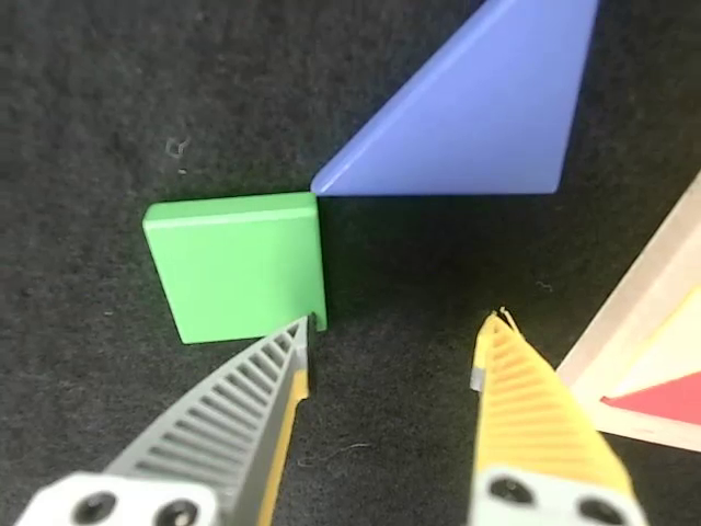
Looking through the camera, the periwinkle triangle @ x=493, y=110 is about 3 inches away.
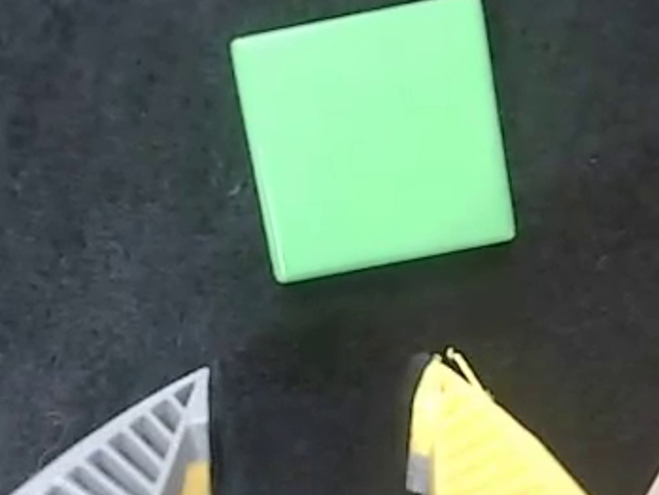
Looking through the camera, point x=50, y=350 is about 5 inches away.
